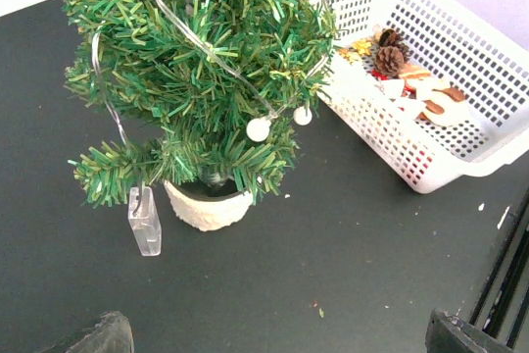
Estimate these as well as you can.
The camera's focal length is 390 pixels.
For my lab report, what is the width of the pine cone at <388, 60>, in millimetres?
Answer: 42
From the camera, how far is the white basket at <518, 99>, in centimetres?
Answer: 52.6
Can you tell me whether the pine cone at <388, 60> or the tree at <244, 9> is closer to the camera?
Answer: tree
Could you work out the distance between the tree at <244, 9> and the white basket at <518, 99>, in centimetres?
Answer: 47.3
